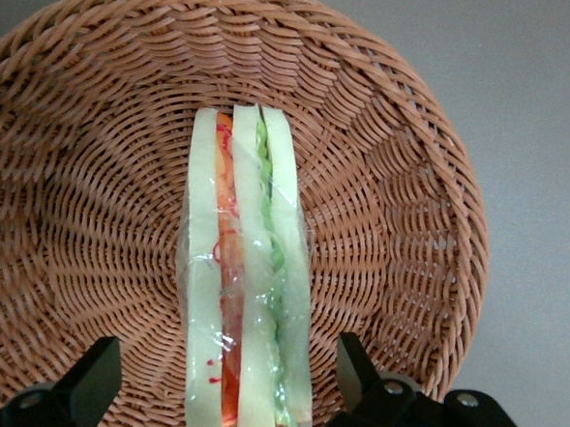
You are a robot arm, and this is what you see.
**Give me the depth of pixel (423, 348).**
That's 21.3 cm.

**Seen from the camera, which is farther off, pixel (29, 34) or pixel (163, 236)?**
Probably pixel (163, 236).

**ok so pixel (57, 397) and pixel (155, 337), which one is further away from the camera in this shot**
Pixel (155, 337) is the more distant one.

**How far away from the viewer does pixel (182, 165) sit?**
Estimated at 22.0 cm.

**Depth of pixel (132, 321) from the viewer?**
Its depth is about 24.1 cm.

